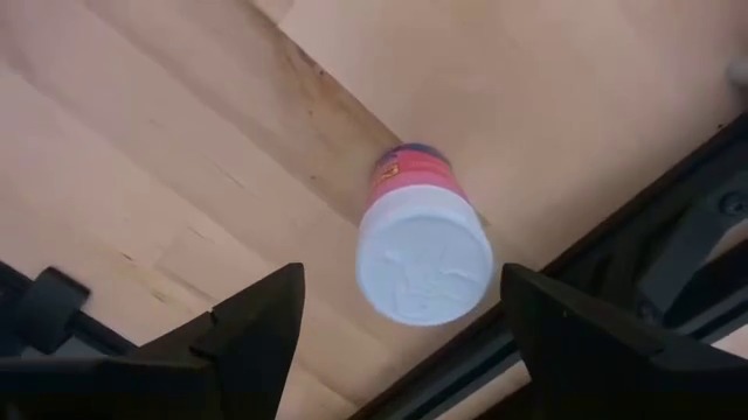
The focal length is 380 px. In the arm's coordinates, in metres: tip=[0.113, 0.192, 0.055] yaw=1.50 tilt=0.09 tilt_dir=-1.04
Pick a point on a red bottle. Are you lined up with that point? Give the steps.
Red bottle: at (420, 238)
Spot straight below the gripper: (406, 276)
Gap right in the picture: about 0.003 m
Gap up in the picture: about 0.014 m
Picture right, in the arm's axes = (cos(yaw), sin(yaw)) = (cos(1.50), sin(1.50)) = (0.071, 0.997)
Picture up, in the arm's axes = (-sin(yaw), cos(yaw)) = (-0.997, 0.071)
Move = gap right * picture right + gap up * picture up = 0.003 * (0.071, 0.997) + 0.014 * (-0.997, 0.071) = (-0.014, 0.004) m
New position = tip + move = (0.113, 0.192) + (-0.014, 0.004) = (0.099, 0.196) m
Distance to move = sqrt((-0.014)^2 + 0.004^2) = 0.015 m
Lined up (within 0.02 m)? 0.015 < 0.02, so yes
